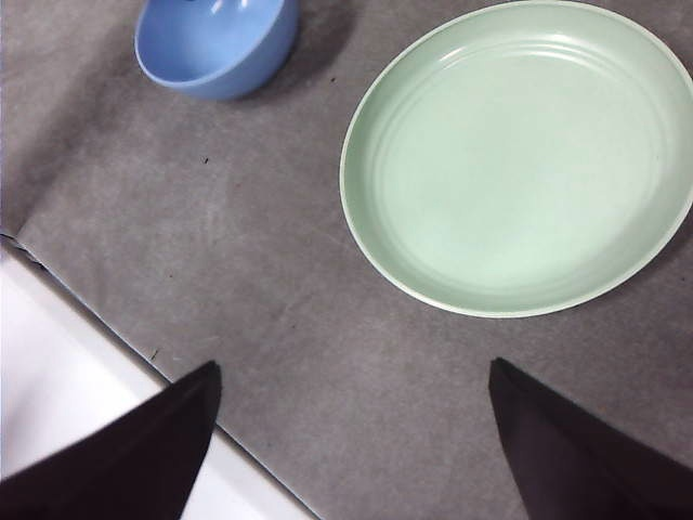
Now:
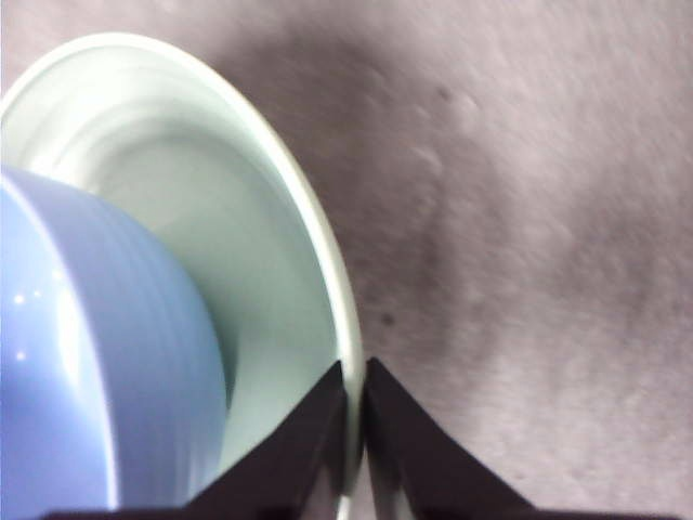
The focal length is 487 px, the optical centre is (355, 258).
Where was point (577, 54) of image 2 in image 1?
out of view
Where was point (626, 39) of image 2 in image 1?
out of view
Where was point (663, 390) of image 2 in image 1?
out of view
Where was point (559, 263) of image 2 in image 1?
out of view
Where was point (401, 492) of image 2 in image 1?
on the gripper
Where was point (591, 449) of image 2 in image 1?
out of view
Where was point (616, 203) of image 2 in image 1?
out of view
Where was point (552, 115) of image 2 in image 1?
out of view
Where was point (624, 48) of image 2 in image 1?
out of view
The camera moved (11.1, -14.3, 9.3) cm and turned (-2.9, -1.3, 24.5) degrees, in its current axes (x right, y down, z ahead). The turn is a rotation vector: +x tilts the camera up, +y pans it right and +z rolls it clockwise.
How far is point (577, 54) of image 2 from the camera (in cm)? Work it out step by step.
Match in image 1: out of view, so can't triangulate
Depth by eye ≈ 15.5 cm
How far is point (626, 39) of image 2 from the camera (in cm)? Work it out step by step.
Match in image 1: out of view, so can't triangulate
Depth by eye ≈ 14.9 cm
